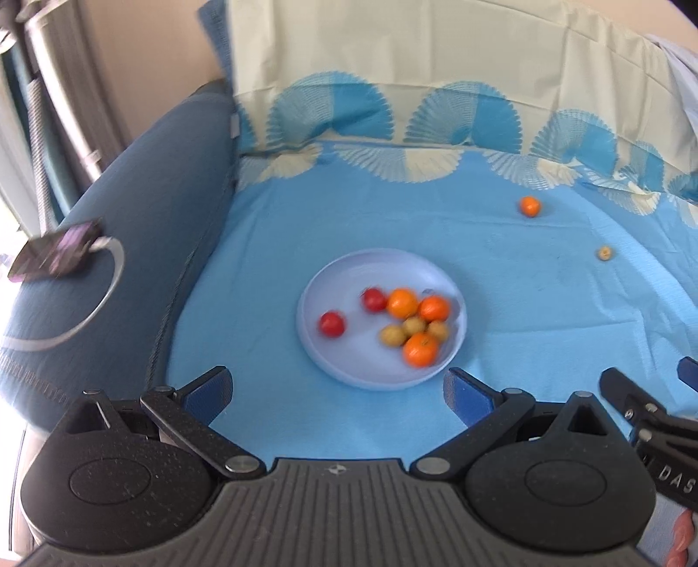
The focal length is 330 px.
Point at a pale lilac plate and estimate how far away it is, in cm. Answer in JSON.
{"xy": [340, 279], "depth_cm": 42.0}
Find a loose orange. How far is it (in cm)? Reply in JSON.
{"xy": [529, 206], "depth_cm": 48.4}
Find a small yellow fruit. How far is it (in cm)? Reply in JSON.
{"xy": [604, 252], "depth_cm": 42.5}
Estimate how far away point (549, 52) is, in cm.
43.5
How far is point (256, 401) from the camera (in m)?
0.331
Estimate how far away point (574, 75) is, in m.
0.450
